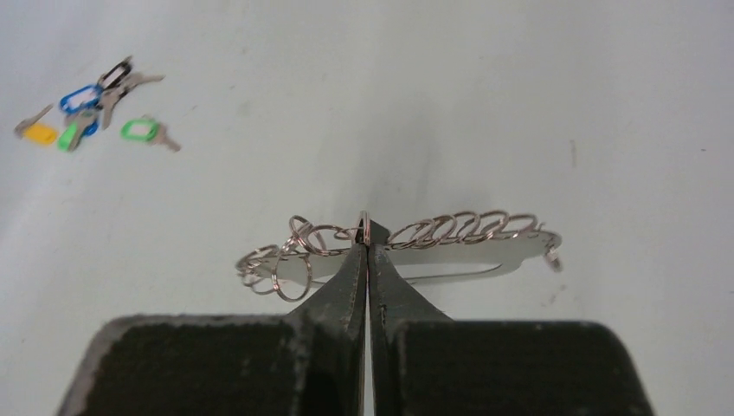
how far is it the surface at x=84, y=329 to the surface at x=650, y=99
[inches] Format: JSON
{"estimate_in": 20.2}

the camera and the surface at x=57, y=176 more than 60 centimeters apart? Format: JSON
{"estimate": false}

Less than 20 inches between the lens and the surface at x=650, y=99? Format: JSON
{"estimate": true}

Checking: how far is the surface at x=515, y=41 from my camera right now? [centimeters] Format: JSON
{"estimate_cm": 34.2}

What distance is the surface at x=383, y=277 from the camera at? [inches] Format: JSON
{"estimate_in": 4.2}

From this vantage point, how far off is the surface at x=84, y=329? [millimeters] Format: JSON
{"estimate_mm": 323}

